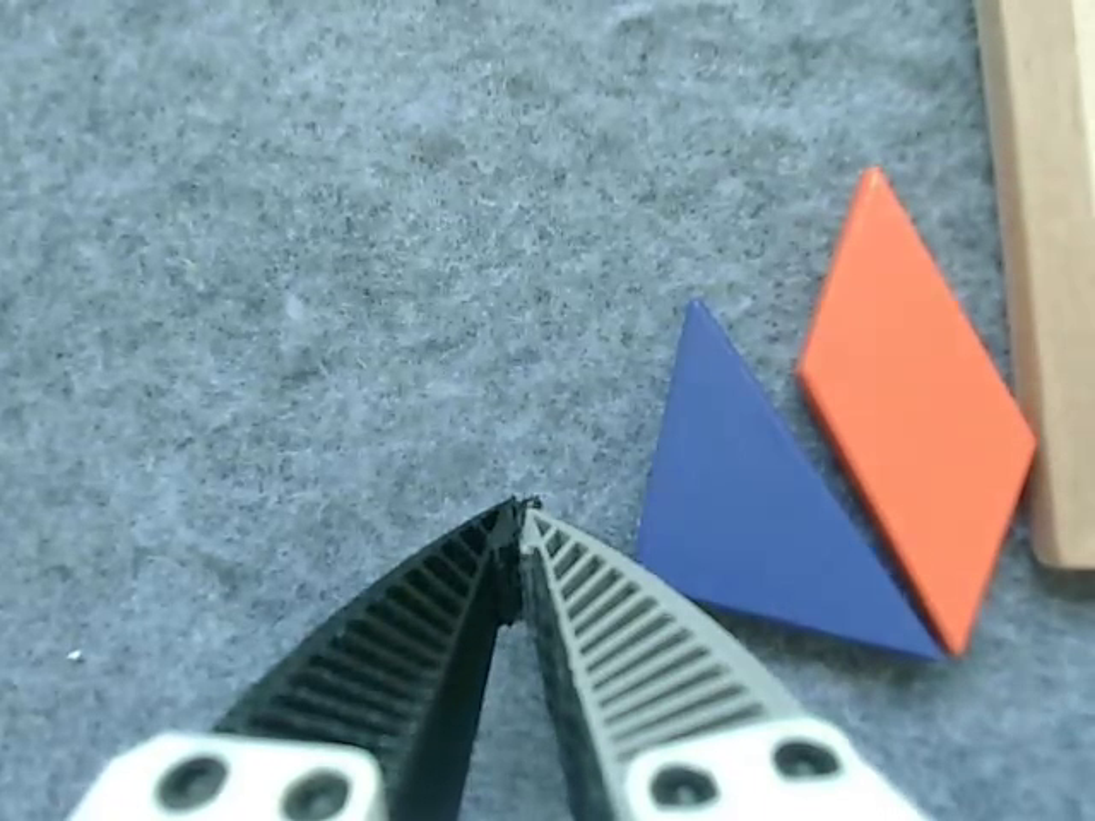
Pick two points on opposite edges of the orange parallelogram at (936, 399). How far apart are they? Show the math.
Real size ≈ 2.5 cm
Endpoints: (841, 452), (994, 367)
Apparent size = √((994 - 841)² + (452 - 367)²) = 175 px
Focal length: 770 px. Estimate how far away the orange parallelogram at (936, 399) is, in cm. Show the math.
Distance = focal length × real size / apparent size = 770 × 2.5 / 175 = 11.0 cm
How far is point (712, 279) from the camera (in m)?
0.129
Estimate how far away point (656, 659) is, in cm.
9.0
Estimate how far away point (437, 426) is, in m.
0.134
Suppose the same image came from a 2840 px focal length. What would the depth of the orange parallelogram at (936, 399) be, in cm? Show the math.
Distance = focal length × real size / apparent size = 2840 × 2.5 / 175 = 40.6 cm
